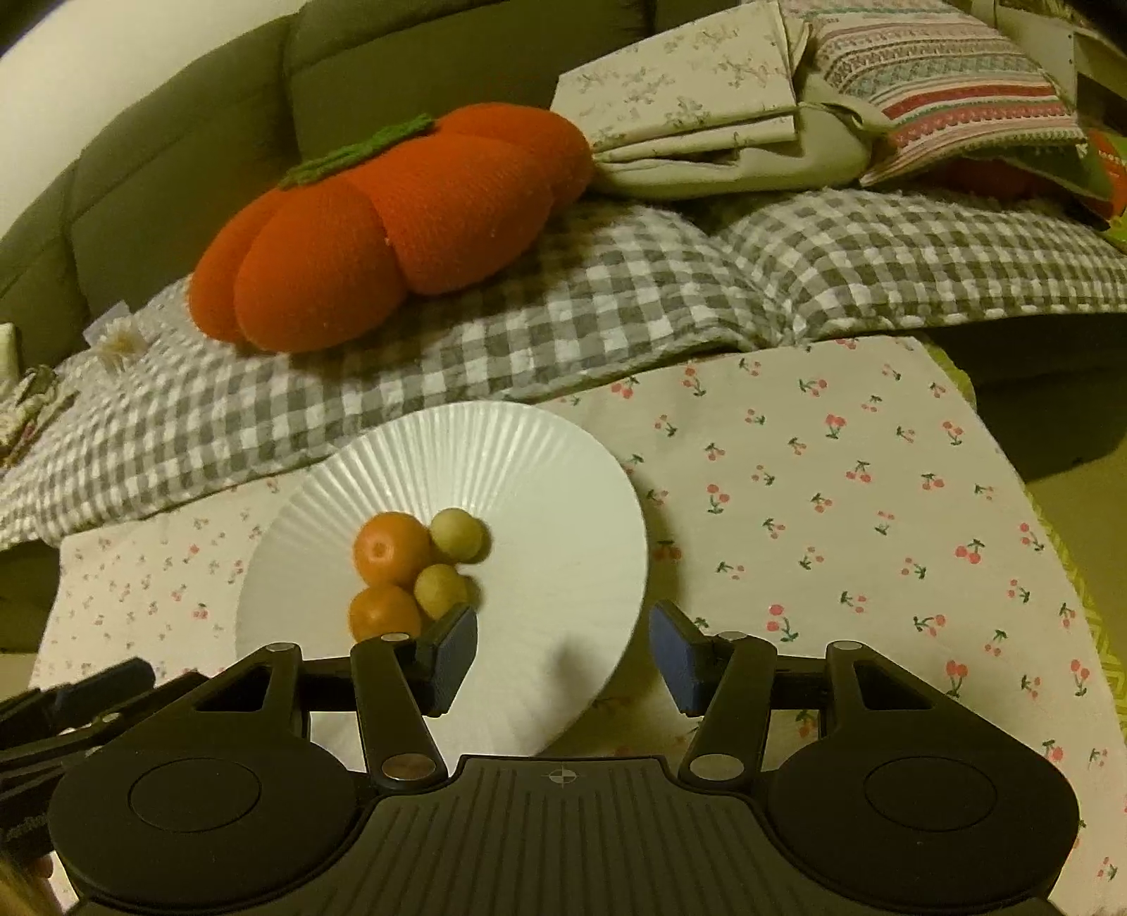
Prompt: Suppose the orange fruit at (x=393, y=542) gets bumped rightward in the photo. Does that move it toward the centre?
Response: yes

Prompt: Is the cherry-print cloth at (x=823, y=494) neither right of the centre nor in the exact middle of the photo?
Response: no

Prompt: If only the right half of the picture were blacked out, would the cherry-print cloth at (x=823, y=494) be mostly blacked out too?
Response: yes

